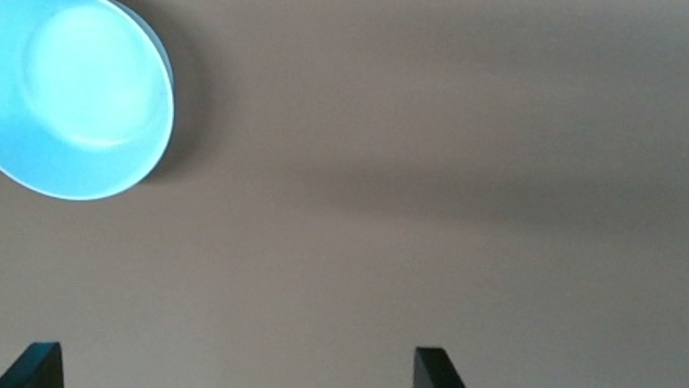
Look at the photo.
Q1. Sideways and up-down adjustment to point the claw at the blue bowl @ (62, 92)?
(A) left 11.9cm, then up 6.6cm (B) right 11.9cm, then down 6.6cm (C) left 11.9cm, then down 6.6cm (D) right 11.9cm, then up 6.6cm
A1. (A)

Q2. Tell me the along-axis distance from the gripper's tips to the blue bowl.
(A) 10.1cm (B) 20.6cm
A2. (B)

